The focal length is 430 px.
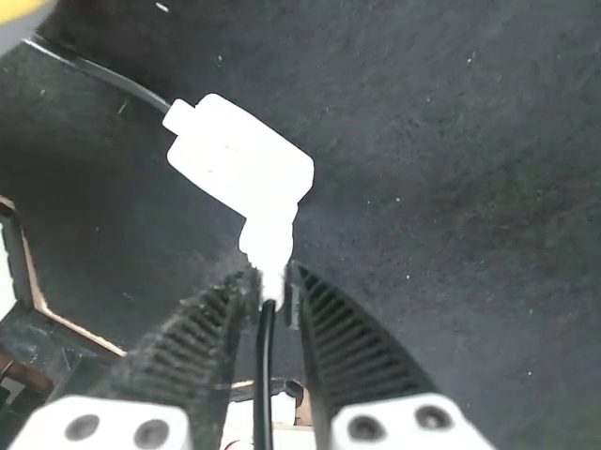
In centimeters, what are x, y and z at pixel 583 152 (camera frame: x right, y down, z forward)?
(10.7, -2.5, 16.0)

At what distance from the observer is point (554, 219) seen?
174mm

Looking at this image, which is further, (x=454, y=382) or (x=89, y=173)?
(x=454, y=382)

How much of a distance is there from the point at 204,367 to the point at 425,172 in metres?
0.116

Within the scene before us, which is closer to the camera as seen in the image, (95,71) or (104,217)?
(95,71)

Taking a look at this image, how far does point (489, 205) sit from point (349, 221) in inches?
2.21

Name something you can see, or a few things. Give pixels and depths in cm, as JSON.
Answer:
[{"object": "white outlet socket", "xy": [239, 169], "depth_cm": 14.6}, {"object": "white plug", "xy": [268, 246], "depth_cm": 13.9}]

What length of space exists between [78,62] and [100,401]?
0.126 m

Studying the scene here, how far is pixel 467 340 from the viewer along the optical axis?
0.688 ft

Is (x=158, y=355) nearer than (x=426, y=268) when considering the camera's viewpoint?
Yes

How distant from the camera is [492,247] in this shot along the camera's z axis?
18.2cm

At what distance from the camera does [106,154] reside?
0.563ft

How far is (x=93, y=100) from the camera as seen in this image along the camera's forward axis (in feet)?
0.529

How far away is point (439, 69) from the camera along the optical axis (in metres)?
0.148

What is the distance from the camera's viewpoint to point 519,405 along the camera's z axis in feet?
0.759

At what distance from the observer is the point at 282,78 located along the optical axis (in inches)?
6.01

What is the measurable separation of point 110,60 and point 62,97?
2.5cm

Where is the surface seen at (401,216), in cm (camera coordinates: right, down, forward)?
(4.4, -0.1, 17.7)
